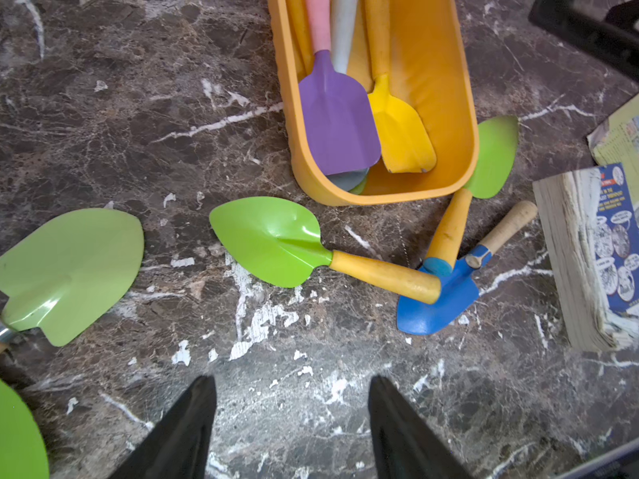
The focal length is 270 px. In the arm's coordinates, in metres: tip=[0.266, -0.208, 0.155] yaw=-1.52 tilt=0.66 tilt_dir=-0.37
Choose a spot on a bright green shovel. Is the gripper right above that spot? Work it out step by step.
Bright green shovel: pixel (64, 275)
Spot straight below the gripper: (241, 323)
Error right in the image: about -0.129 m
Error up in the image: about 0.040 m
Image right, in the arm's axes = (cos(yaw), sin(yaw)) = (cos(-1.52), sin(-1.52)) = (0.051, -0.999)
Image up, in the arm's axes = (-sin(yaw), cos(yaw)) = (0.999, 0.051)
Move = error right * image right + error up * image up = -0.129 * (0.051, -0.999) + 0.040 * (0.999, 0.051) = (0.033, 0.131) m
Target = tip + move = (0.266, -0.208) + (0.033, 0.131) = (0.299, -0.077) m
Distance to move = sqrt(0.033^2 + 0.131^2) = 0.135 m
Lined up (within 0.02 m)? 0.135 >= 0.02, so no
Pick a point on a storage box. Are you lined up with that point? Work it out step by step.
Storage box: pixel (429, 68)
Spot straight below the gripper: (241, 323)
Error right in the image: about 0.165 m
Error up in the image: about 0.219 m
Image right, in the arm's axes = (cos(yaw), sin(yaw)) = (cos(-1.52), sin(-1.52)) = (0.051, -0.999)
Image up, in the arm's axes = (-sin(yaw), cos(yaw)) = (0.999, 0.051)
Move = error right * image right + error up * image up = 0.165 * (0.051, -0.999) + 0.219 * (0.999, 0.051) = (0.227, -0.154) m
Target = tip + move = (0.266, -0.208) + (0.227, -0.154) = (0.493, -0.362) m
Distance to move = sqrt(0.227^2 + (-0.154)^2) = 0.274 m
Lined up (within 0.02 m)? 0.274 >= 0.02, so no
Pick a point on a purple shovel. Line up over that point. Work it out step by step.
Purple shovel: pixel (341, 132)
Spot straight below the gripper: (241, 323)
Error right in the image: about 0.081 m
Error up in the image: about 0.156 m
Image right, in the arm's axes = (cos(yaw), sin(yaw)) = (cos(-1.52), sin(-1.52)) = (0.051, -0.999)
Image up, in the arm's axes = (-sin(yaw), cos(yaw)) = (0.999, 0.051)
Move = error right * image right + error up * image up = 0.081 * (0.051, -0.999) + 0.156 * (0.999, 0.051) = (0.160, -0.073) m
Target = tip + move = (0.266, -0.208) + (0.160, -0.073) = (0.426, -0.281) m
Distance to move = sqrt(0.160^2 + (-0.073)^2) = 0.176 m
Lined up before moving (within 0.02 m)? 0.176 >= 0.02, so no
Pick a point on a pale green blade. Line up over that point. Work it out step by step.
Pale green blade: pixel (498, 130)
Spot straight below the gripper: (241, 323)
Error right in the image: about 0.287 m
Error up in the image: about 0.192 m
Image right, in the arm's axes = (cos(yaw), sin(yaw)) = (cos(-1.52), sin(-1.52)) = (0.051, -0.999)
Image up, in the arm's axes = (-sin(yaw), cos(yaw)) = (0.999, 0.051)
Move = error right * image right + error up * image up = 0.287 * (0.051, -0.999) + 0.192 * (0.999, 0.051) = (0.206, -0.277) m
Target = tip + move = (0.266, -0.208) + (0.206, -0.277) = (0.472, -0.485) m
Distance to move = sqrt(0.206^2 + (-0.277)^2) = 0.345 m
Lined up before moving (within 0.02 m)? 0.345 >= 0.02, so no
